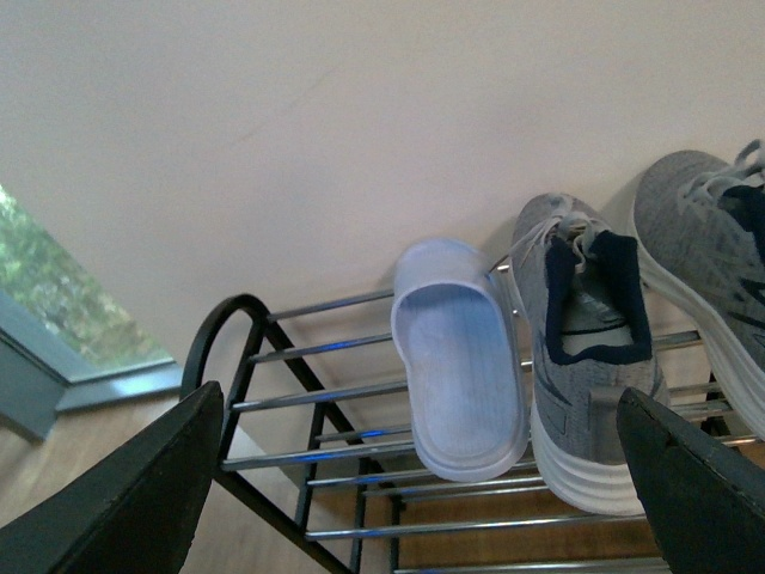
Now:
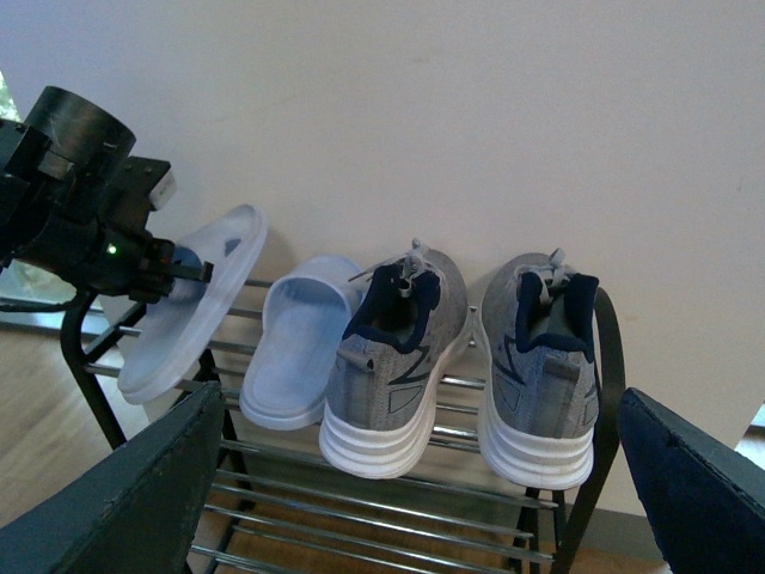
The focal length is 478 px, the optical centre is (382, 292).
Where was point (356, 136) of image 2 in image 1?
[245, 152]
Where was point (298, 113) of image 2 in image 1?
[172, 151]
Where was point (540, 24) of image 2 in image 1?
out of view
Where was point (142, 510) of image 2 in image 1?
on the gripper
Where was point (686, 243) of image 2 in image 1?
[659, 131]
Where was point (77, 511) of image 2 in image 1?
on the gripper
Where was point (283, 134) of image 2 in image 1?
[170, 179]
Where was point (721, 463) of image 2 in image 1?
on the gripper
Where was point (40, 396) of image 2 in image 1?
hidden
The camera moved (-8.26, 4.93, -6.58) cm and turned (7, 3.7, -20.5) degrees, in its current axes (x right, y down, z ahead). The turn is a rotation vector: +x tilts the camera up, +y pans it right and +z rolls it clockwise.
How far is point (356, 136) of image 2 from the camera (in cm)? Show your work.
Match in image 1: (245, 152)
Lens distortion: small
With the camera's turn undone = (245, 152) rotated by (-7, -3.7, 20.5) degrees = (264, 167)
Parallax in x = 264 - 356 = -92 px
Pixels from centre = 264 - 382 = -118 px
Depth = (focal length * move right - pixels from centre * move ahead) / parallax = (478 * (-8.26) - (-118) * (-6.58)) / (-92) = (-3948.28 - 776.44) / (-92) = -4724.72 / (-92) = 51.4 cm
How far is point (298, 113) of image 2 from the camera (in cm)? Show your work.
Match in image 1: (172, 151)
Lens distortion: small
With the camera's turn undone = (172, 151) rotated by (-7, -3.7, 20.5) degrees = (196, 140)
Parallax in x = 196 - 298 = -102 px
Pixels from centre = 196 - 382 = -186 px
Depth = (focal length * move right - pixels from centre * move ahead) / parallax = (478 * (-8.26) - (-186) * (-6.58)) / (-102) = (-3948.28 - 1223.88) / (-102) = -5172.16 / (-102) = 50.7 cm
